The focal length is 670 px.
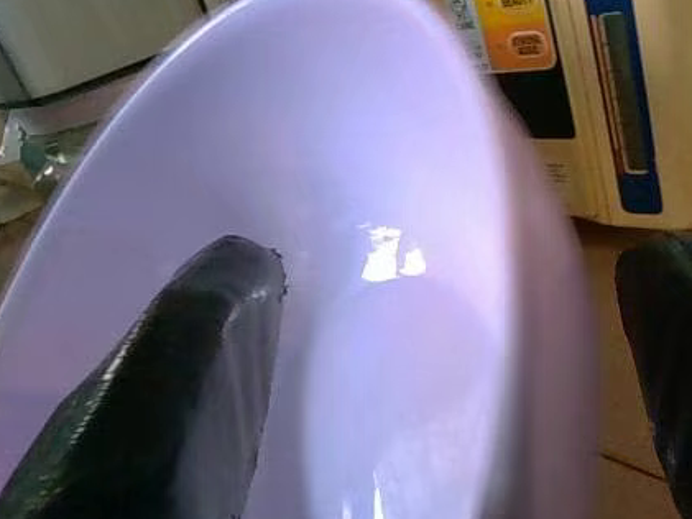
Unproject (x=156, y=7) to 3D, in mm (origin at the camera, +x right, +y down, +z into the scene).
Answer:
(-88, -118, 308)

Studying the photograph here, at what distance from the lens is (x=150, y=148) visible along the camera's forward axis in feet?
0.553

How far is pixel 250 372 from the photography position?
0.287 feet

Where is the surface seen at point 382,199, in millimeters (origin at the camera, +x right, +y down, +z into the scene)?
(8, -14, 150)

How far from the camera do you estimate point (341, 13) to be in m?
0.120

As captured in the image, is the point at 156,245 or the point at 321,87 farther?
the point at 156,245

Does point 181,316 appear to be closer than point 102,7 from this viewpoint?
Yes

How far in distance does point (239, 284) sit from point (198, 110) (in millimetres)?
88

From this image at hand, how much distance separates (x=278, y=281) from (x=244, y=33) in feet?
0.210

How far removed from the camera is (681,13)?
9.00 inches

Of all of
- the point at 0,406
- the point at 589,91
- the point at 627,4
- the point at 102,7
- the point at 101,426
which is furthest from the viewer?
the point at 102,7

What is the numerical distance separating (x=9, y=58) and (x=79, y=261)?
6.43 inches

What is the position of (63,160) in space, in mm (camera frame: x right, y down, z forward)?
(-136, -49, 327)

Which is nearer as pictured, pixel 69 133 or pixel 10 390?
pixel 10 390

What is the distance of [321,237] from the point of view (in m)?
0.164

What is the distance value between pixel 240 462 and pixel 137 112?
108mm

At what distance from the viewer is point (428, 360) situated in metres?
0.147

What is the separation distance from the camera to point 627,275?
9.3 cm

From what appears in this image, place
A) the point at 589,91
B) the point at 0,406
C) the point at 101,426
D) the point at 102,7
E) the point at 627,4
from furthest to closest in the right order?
the point at 102,7 > the point at 589,91 > the point at 627,4 > the point at 0,406 > the point at 101,426

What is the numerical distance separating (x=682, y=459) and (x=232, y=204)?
0.124 metres

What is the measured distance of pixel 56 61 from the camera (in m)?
0.291

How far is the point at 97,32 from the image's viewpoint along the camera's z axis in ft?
0.966
